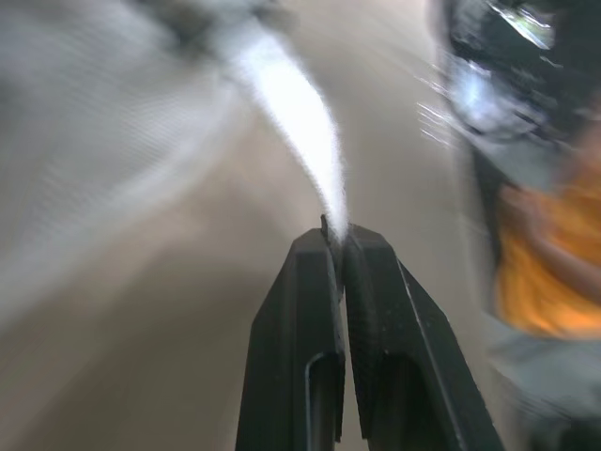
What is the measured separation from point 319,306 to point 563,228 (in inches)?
41.16

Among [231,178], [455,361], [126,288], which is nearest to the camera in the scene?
[455,361]

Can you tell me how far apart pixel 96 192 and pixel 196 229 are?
0.032 meters

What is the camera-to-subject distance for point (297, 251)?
7.9 centimetres

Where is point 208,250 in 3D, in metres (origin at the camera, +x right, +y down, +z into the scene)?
(-0.031, 0.009, 0.123)

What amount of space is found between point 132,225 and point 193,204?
0.88 inches

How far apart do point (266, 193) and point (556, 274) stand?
0.941m

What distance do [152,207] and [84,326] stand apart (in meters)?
0.041

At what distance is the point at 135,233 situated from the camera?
0.112m

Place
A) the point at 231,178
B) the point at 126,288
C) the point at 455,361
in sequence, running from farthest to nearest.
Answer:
the point at 231,178 > the point at 126,288 > the point at 455,361

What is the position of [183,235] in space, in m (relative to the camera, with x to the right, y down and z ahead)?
(-0.038, 0.004, 0.120)

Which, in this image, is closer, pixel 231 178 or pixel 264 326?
pixel 264 326

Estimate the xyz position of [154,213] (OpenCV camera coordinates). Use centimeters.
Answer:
(-4.7, -0.3, 11.7)

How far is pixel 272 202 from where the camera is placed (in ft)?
0.483

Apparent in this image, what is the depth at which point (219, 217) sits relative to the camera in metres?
0.131

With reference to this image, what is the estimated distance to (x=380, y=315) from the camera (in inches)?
2.50

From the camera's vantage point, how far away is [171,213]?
0.121 meters

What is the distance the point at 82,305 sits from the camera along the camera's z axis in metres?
0.095

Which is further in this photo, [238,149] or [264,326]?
[238,149]

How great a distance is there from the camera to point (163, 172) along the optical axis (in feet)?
0.408

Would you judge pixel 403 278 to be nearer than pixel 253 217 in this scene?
Yes

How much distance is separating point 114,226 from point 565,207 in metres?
1.088

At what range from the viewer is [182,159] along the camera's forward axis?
13.0 cm
